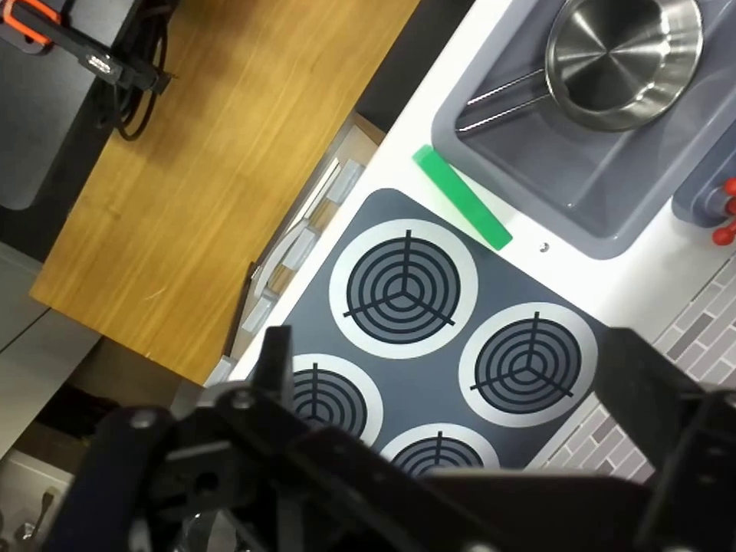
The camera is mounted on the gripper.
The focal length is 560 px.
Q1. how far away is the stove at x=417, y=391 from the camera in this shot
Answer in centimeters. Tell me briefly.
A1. Looks like 47.3 cm.

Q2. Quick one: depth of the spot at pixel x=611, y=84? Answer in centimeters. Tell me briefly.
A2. Close to 45.8 cm.

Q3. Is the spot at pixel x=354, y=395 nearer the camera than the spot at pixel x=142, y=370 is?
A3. yes

